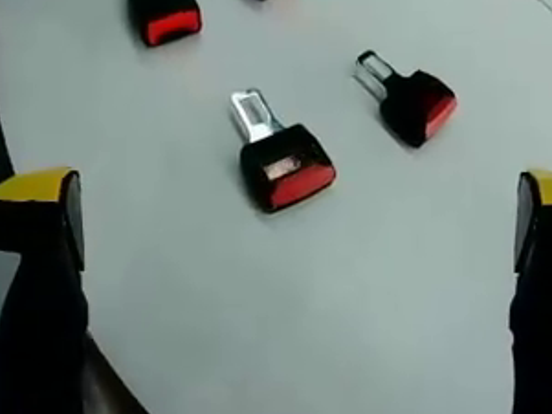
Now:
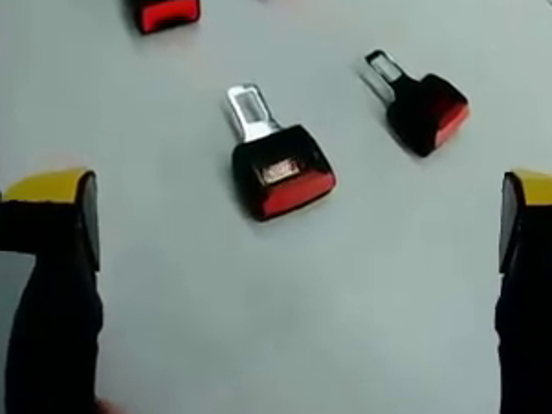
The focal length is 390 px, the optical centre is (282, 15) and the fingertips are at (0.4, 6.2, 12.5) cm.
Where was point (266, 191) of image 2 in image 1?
[273, 185]
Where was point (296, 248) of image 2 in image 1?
[300, 239]
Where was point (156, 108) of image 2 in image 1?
[166, 116]
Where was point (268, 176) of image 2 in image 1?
[274, 172]
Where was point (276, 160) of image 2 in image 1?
[279, 157]
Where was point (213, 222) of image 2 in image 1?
[219, 218]
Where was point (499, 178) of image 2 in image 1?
[515, 177]
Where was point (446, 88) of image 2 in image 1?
[433, 83]
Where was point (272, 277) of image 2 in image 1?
[281, 265]
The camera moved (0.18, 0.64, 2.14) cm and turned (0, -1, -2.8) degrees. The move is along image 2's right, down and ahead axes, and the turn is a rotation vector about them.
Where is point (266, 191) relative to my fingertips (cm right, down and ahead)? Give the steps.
Same point in image 1: (273, 185)
Lens distortion: too large to triangulate
Depth ≈ 20.2 cm
Right of the camera ≈ -0.9 cm
Down from the camera ≈ 9.9 cm
From the fingertips = (right, down, depth) − fingertips = (-0.9, 9.9, 20.2) − (0.4, 6.2, 12.5) = (-1.3, 3.7, 7.7) cm
Is that point where the fingertips would close? no
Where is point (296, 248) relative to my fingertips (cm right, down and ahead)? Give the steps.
Same point in image 1: (300, 239)
Lens distortion: too large to triangulate
Depth ≈ 20.0 cm
Right of the camera ≈ 0.8 cm
Down from the camera ≈ 13.8 cm
From the fingertips = (right, down, depth) − fingertips = (0.8, 13.8, 20.0) − (0.4, 6.2, 12.5) = (0.4, 7.6, 7.5) cm
Is that point where the fingertips would close? no
